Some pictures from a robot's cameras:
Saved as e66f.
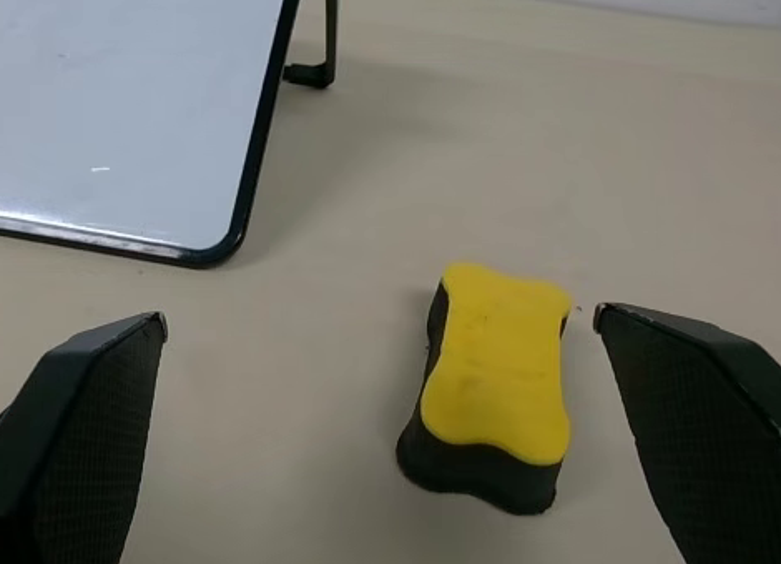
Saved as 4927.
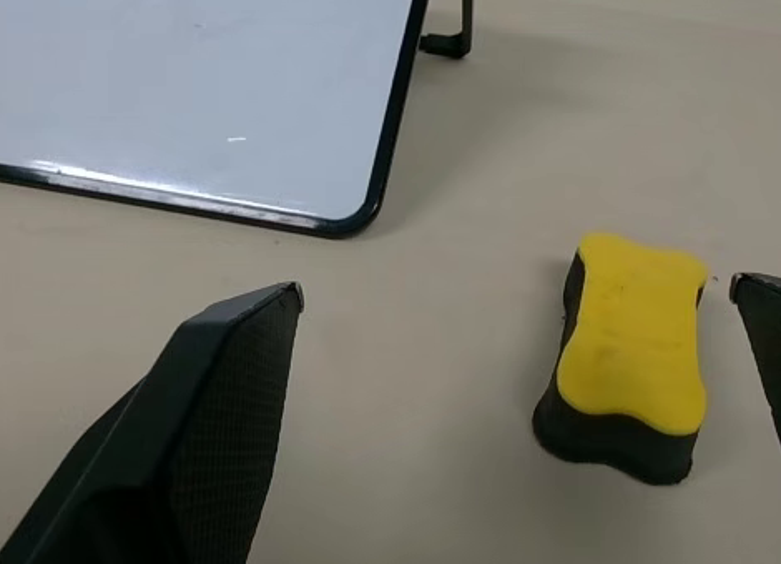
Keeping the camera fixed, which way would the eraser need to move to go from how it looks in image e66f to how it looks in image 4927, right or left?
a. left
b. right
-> b
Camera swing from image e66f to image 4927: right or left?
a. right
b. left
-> b
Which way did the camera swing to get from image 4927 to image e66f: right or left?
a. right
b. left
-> a
